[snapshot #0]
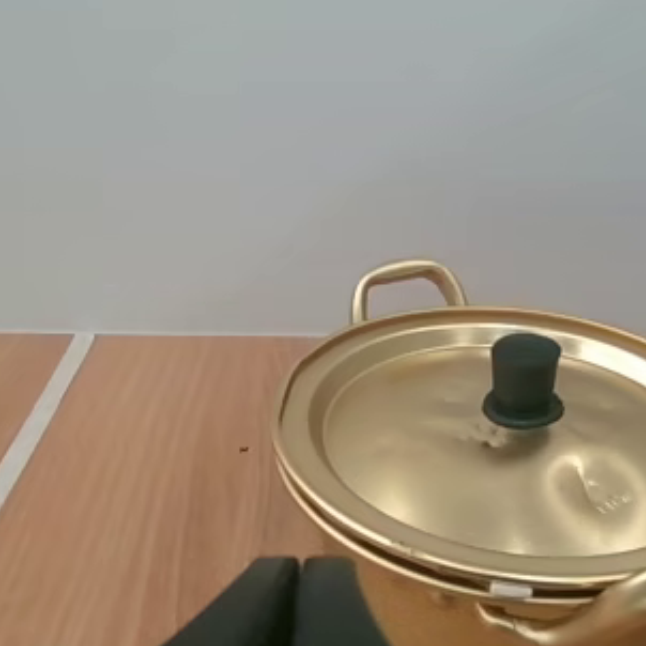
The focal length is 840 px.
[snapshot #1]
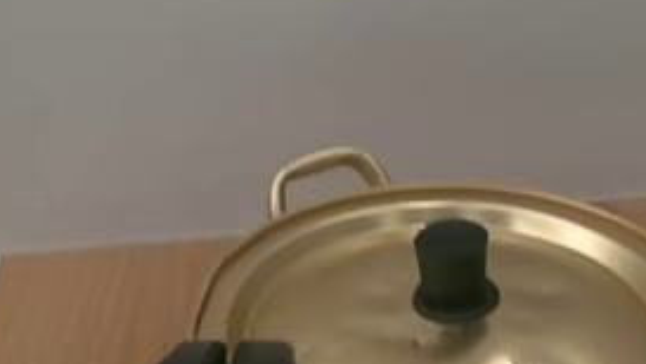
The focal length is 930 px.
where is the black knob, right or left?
right

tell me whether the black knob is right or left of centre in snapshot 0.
right

